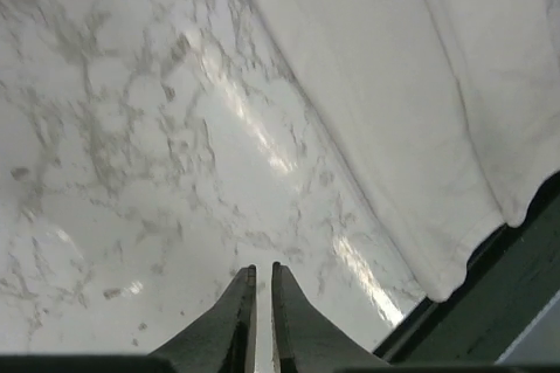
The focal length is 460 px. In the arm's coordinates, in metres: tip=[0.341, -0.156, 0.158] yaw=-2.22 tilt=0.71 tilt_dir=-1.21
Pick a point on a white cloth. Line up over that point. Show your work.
White cloth: pixel (413, 39)
Spot straight below the gripper: (163, 184)
Error right in the picture ≈ 0.184 m
Error up in the picture ≈ 0.088 m
Picture right, in the arm's axes = (cos(yaw), sin(yaw)) = (cos(-2.22), sin(-2.22)) = (-0.605, -0.797)
Picture up, in the arm's axes = (-sin(yaw), cos(yaw)) = (0.797, -0.605)
Move = error right · picture right + error up · picture up = 0.184 · (-0.605, -0.797) + 0.088 · (0.797, -0.605) = (-0.041, -0.200) m
New position = tip + move = (0.341, -0.156) + (-0.041, -0.200) = (0.300, -0.356) m
Length of the move = √((-0.041)² + (-0.200)²) = 0.204 m
Lined up to begin with (within 0.02 m)? 0.204 ≥ 0.02, so no
